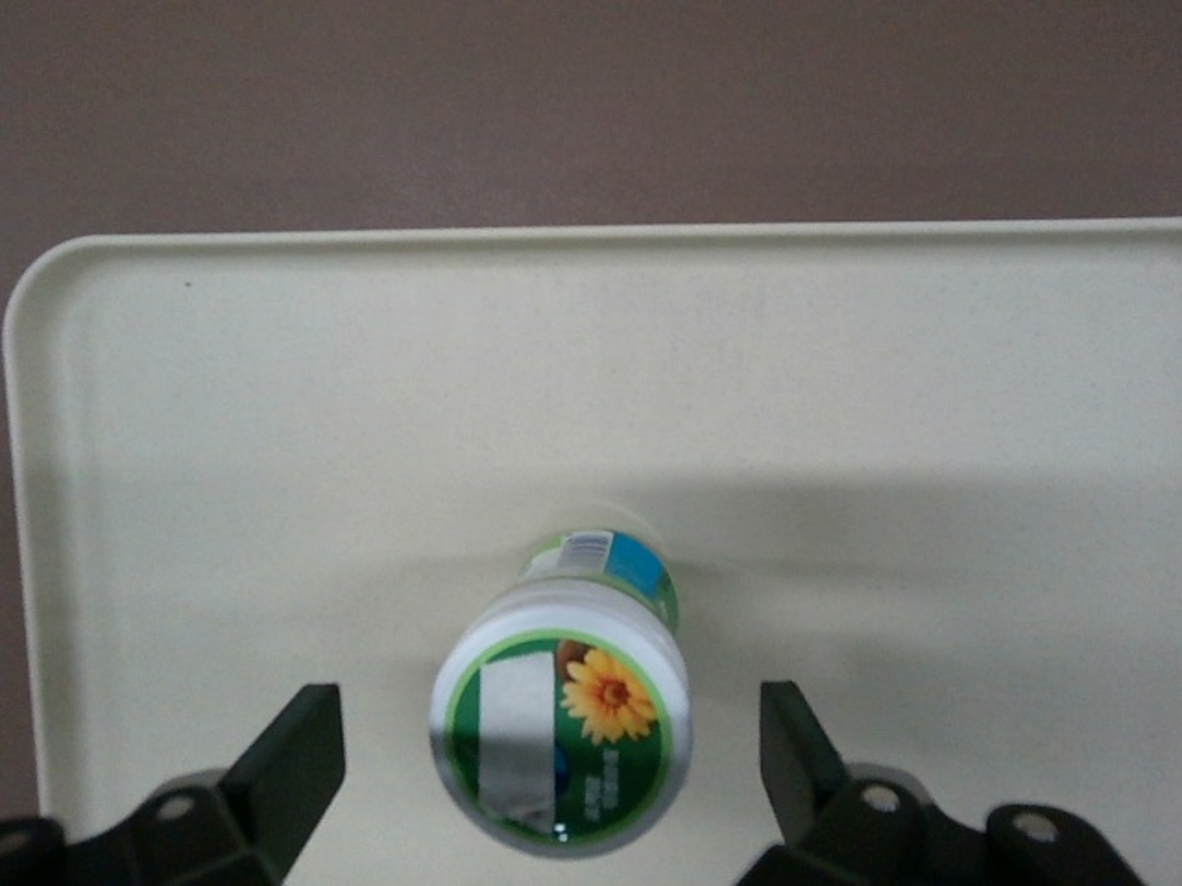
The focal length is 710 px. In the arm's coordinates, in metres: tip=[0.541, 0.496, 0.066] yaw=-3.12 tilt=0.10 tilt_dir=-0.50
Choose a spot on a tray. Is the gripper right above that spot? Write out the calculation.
Tray: at (892, 442)
Spot straight below the gripper: (554, 688)
Offset right in the picture ≈ 0.093 m
Offset up in the picture ≈ 0.047 m
Picture right, in the arm's axes = (cos(yaw), sin(yaw)) = (cos(-3.12), sin(-3.12)) = (-1.000, -0.022)
Picture up, in the arm's axes = (-sin(yaw), cos(yaw)) = (0.022, -1.000)
Move = offset right * picture right + offset up * picture up = 0.093 * (-1.000, -0.022) + 0.047 * (0.022, -1.000) = (-0.092, -0.049) m
New position = tip + move = (0.541, 0.496) + (-0.092, -0.049) = (0.449, 0.447) m
Distance to move = sqrt((-0.092)^2 + (-0.049)^2) = 0.104 m
Lined up (within 0.02 m)? 0.104 >= 0.02, so no
